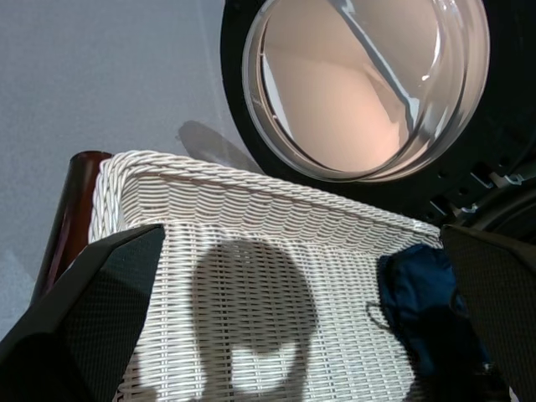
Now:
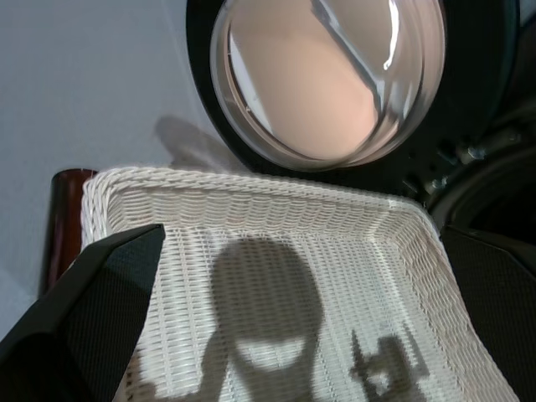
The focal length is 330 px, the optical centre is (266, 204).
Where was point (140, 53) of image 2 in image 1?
[172, 58]
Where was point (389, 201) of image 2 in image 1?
[413, 220]
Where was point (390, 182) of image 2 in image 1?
[416, 203]
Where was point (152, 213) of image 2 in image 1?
[167, 204]
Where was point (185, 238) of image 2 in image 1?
[198, 234]
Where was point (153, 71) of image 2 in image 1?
[183, 77]
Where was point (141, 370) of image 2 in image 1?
[139, 369]
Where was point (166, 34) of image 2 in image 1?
[199, 43]
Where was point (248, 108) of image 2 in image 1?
[274, 115]
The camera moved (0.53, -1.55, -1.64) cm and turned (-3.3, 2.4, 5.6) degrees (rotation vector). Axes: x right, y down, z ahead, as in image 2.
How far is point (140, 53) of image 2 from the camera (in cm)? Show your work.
Match in image 1: (172, 58)
Lens distortion: small
With the camera's turn undone = (172, 58) rotated by (3.3, -2.4, -5.6) degrees = (139, 44)
Shift in y = 44 - 53 = -9 px, too small to triangulate
Depth ≈ 95.1 cm
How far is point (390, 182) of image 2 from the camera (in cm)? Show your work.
Match in image 1: (416, 203)
Lens distortion: small
With the camera's turn undone = (416, 203) rotated by (3.3, -2.4, -5.6) degrees = (398, 170)
Shift in y = 170 - 182 = -12 px
Pixels from centre = 170 - 204 = -34 px
Depth = (focal length × move down - pixels from centre × move ahead) / shift = (330 × (-1.55) - (-34) × (-1.64)) / (-12) = (-511.5 - 55.76) / (-12) = -567.26 / (-12) = 47.3 cm
